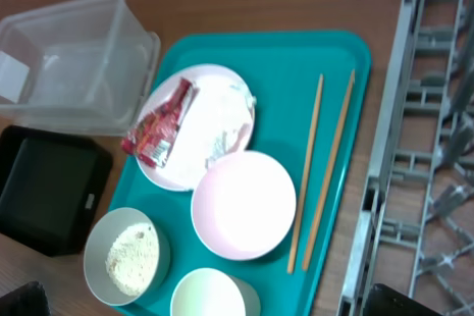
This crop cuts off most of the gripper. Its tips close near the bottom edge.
Right now, the red wrapper at pixel (148, 142) is 15.7 inches from the gripper tips.
Counting only the direction the gripper points, the small white cup at pixel (215, 300) is ahead of the jaw tips by 6.7 inches.
The arm's lateral step to align the jaws with the small white cup at pixel (215, 300) is 0.4 inches to the right.
